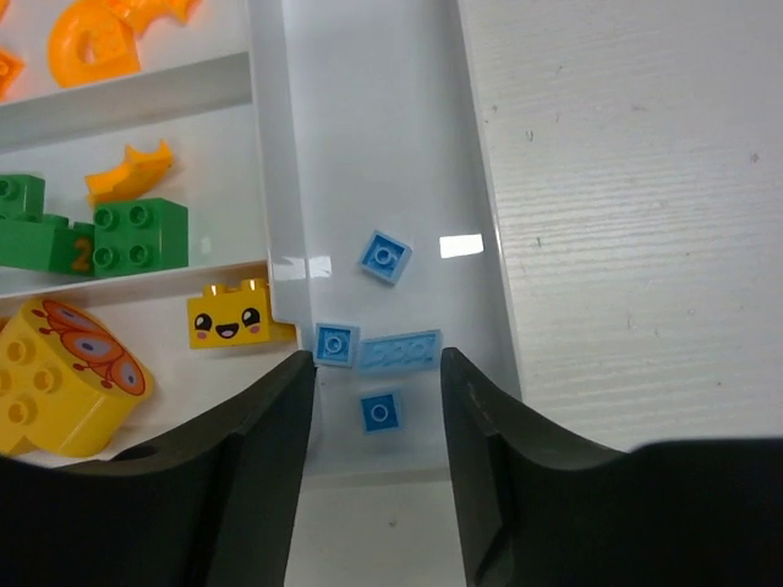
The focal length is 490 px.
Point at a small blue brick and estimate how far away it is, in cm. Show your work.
Pixel: (384, 257)
Endpoints: (365, 247), (403, 267)
Apparent span = √((403 − 365)² + (267 − 247)²) = 43 px
True span ≈ 1.7 cm
Distance from the camera = focal length × true span ÷ apparent span = 490 × 1.7 ÷ 43 = 19.4 cm
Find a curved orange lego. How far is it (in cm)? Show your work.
Pixel: (91, 43)
Endpoints: (48, 49), (131, 31)
Apparent span = √((131 − 48)² + (49 − 31)²) = 85 px
True span ≈ 4.0 cm
Distance from the camera = focal length × true span ÷ apparent span = 490 × 4.0 ÷ 85 = 23.1 cm
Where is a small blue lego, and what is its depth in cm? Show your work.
Pixel: (382, 412)
Endpoints: (379, 393), (384, 430)
Apparent span = √((384 − 379)² + (430 − 393)²) = 37 px
True span ≈ 1.5 cm
Distance from the camera = focal length × true span ÷ apparent span = 490 × 1.5 ÷ 37 = 19.9 cm
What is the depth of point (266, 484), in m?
0.10
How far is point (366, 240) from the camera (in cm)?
20.3
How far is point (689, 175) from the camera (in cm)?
18.7
